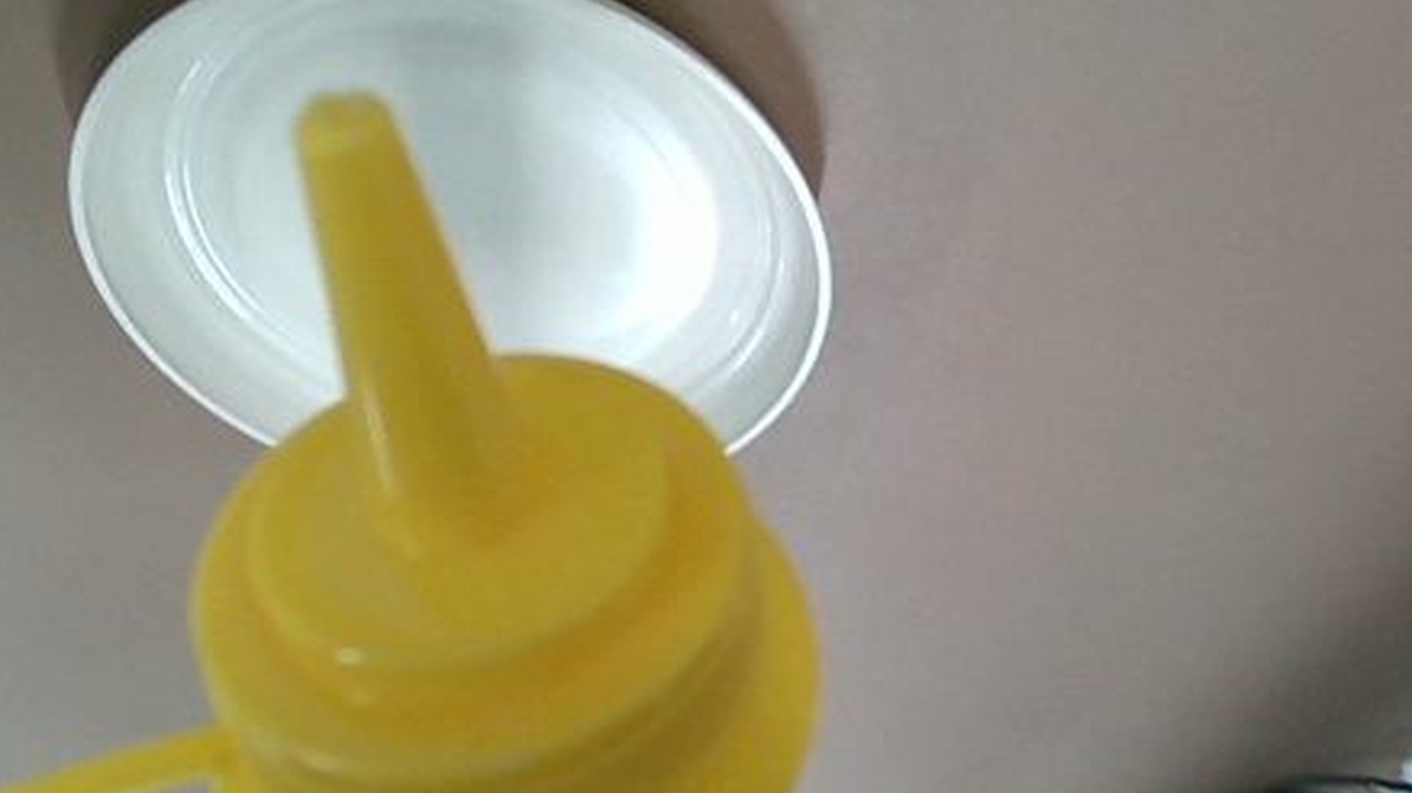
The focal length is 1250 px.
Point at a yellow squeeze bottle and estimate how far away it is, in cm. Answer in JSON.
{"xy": [504, 623], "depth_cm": 8.4}
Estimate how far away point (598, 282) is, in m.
0.360
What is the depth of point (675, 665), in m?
0.086
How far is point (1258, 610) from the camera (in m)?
0.516
